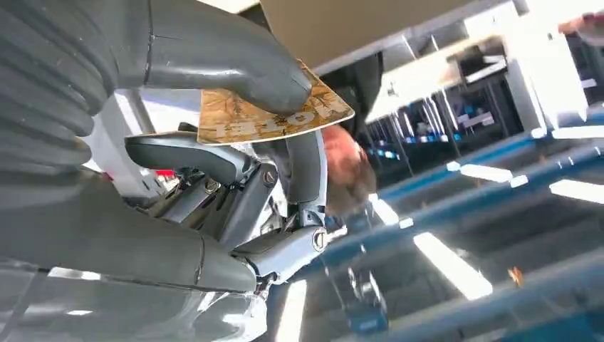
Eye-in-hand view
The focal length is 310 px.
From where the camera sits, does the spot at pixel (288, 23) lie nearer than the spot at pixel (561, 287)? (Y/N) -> Y
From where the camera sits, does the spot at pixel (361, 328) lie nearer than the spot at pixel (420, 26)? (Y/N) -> N
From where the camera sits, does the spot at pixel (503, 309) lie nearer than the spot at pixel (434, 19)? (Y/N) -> N
